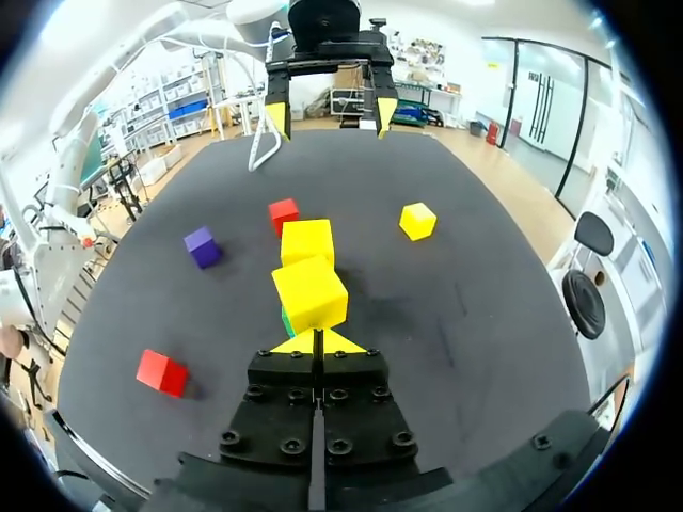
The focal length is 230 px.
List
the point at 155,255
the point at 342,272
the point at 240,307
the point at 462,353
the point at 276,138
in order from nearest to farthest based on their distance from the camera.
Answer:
1. the point at 462,353
2. the point at 240,307
3. the point at 342,272
4. the point at 155,255
5. the point at 276,138

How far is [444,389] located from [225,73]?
4.643 meters

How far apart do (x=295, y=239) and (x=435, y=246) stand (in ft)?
0.616

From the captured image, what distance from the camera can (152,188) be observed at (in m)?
2.061

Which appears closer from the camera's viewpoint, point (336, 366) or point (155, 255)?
point (336, 366)

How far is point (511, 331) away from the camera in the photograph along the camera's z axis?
16.1 cm

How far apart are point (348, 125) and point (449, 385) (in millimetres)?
3164

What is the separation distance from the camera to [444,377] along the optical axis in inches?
5.68

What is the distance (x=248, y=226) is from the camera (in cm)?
28.0

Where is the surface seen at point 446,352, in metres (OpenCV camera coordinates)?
(0.102, 0.090, 0.159)

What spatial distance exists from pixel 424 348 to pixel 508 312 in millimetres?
115

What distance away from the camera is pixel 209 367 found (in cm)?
15.4

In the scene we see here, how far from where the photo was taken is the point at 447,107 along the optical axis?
10.943 ft

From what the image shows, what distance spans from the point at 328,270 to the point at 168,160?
327.5cm

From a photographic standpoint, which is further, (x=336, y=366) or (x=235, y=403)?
(x=235, y=403)

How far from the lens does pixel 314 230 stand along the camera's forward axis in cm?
13.8

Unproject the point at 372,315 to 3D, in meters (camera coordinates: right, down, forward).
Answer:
(0.040, 0.059, 0.191)

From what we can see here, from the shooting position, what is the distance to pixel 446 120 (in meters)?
3.390

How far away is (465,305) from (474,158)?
313.4 centimetres

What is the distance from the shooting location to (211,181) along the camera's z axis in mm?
378

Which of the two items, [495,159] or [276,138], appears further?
[495,159]

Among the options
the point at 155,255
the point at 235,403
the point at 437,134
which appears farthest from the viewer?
the point at 437,134

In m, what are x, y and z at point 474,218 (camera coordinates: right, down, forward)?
(0.222, -0.046, 0.287)
